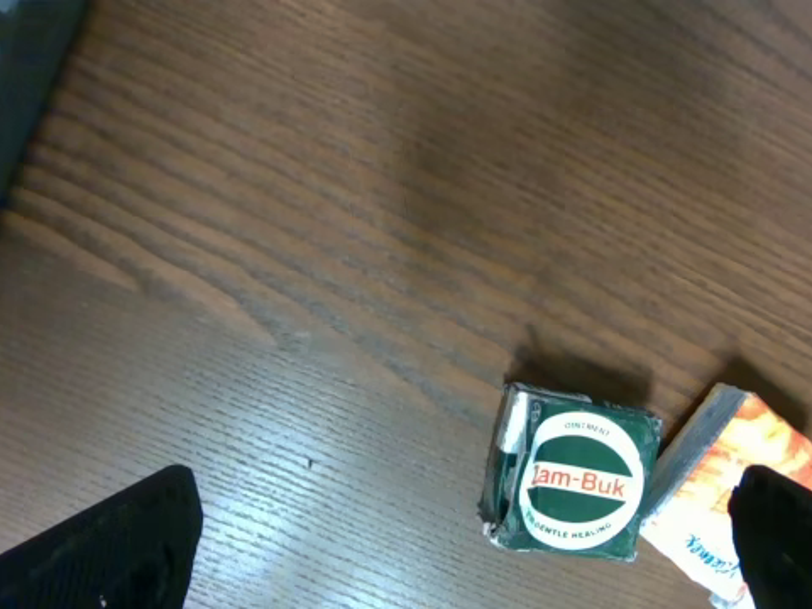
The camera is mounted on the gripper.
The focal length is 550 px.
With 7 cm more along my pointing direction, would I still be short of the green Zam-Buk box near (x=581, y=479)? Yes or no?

yes

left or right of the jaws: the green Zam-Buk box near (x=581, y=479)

right

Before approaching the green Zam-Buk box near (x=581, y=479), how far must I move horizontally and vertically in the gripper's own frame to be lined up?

4.8 cm right, then 8.3 cm down

